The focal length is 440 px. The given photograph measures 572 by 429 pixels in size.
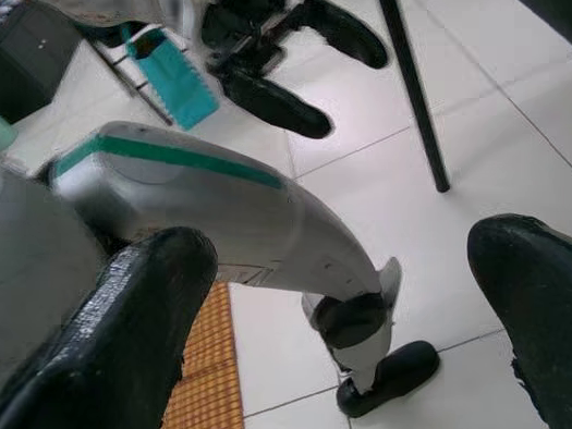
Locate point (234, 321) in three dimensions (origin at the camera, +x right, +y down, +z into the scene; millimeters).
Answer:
(-112, 235, 981)

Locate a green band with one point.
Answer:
(191, 158)

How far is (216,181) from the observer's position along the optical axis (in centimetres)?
26.9

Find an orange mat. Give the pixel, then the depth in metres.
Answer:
[202,400], 0.920 metres

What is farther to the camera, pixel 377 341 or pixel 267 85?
pixel 377 341

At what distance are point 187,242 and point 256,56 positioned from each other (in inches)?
8.46

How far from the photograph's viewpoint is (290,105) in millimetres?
271

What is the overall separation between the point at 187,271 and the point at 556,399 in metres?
0.073

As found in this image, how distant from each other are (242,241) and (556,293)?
23.3 centimetres

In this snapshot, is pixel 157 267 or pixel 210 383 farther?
pixel 210 383

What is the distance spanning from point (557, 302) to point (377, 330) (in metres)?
0.435

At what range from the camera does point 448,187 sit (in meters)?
0.946

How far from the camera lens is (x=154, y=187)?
24.6cm

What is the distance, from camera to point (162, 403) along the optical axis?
0.080m

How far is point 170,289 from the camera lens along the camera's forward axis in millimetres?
84

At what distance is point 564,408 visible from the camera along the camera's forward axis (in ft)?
0.240

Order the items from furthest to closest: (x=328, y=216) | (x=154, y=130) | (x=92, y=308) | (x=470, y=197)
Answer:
(x=470, y=197) > (x=328, y=216) > (x=154, y=130) > (x=92, y=308)

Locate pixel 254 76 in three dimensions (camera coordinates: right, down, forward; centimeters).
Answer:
(-2.0, -8.6, 27.3)

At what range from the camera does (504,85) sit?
41.32 inches
